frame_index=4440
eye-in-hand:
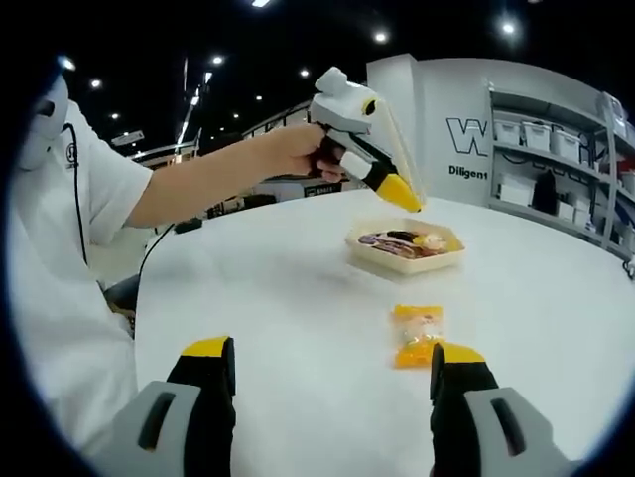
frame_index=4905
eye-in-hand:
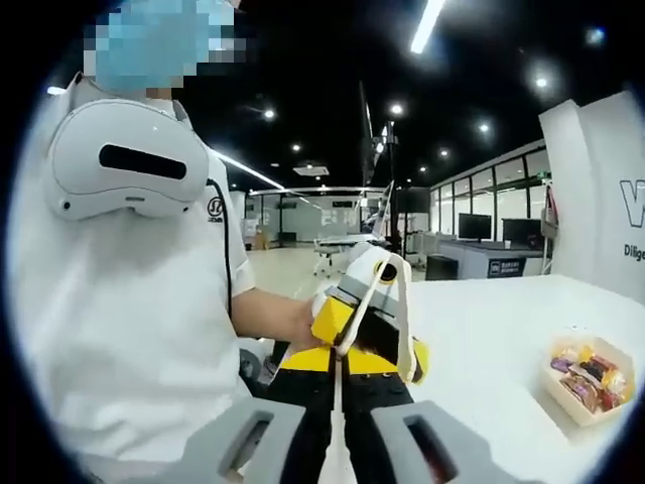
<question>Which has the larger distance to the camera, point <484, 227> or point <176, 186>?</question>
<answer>Point <484, 227></answer>
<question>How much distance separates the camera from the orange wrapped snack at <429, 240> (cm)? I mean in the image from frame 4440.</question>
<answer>About 30.0 cm</answer>
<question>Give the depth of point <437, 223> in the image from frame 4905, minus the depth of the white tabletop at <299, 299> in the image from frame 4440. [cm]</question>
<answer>462.4 cm</answer>
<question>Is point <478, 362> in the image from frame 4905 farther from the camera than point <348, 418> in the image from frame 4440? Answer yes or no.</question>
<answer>Yes</answer>
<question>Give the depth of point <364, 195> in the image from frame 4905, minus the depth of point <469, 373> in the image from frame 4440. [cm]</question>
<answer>419.5 cm</answer>
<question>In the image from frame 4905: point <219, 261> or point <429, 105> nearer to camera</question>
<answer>Point <219, 261></answer>
